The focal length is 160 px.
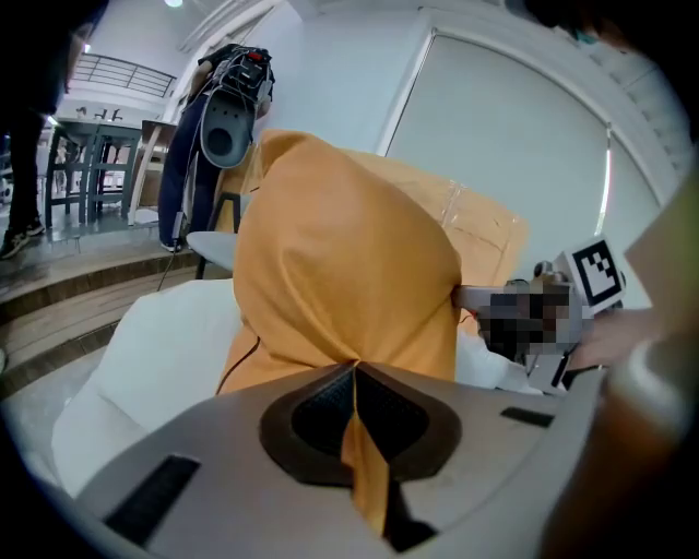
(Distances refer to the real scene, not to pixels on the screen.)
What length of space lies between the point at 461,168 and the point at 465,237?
47.8 centimetres

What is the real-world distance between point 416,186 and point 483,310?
27.90 inches

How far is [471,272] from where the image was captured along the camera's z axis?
2.181ft

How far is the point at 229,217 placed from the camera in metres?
0.783

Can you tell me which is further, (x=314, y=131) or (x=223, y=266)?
(x=314, y=131)

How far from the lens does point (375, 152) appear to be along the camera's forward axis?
28.88 inches

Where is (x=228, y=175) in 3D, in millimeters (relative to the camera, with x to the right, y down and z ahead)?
(-911, -781, 936)

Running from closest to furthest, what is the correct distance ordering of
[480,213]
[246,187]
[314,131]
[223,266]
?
[223,266] < [480,213] < [314,131] < [246,187]

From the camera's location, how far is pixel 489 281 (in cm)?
64.1

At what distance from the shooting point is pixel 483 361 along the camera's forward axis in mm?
499

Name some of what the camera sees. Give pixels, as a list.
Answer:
- white seat (154, 351)
- cushion (338, 263)

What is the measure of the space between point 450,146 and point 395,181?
50.0 centimetres

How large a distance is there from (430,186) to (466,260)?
0.377m

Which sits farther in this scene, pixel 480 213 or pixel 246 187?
pixel 246 187

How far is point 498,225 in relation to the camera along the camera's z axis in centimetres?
58.6

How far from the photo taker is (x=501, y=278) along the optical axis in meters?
0.620

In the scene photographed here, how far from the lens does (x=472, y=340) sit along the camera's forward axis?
1.780 feet

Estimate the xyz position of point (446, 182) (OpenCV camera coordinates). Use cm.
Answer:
(43.0, -44.0, 62.2)
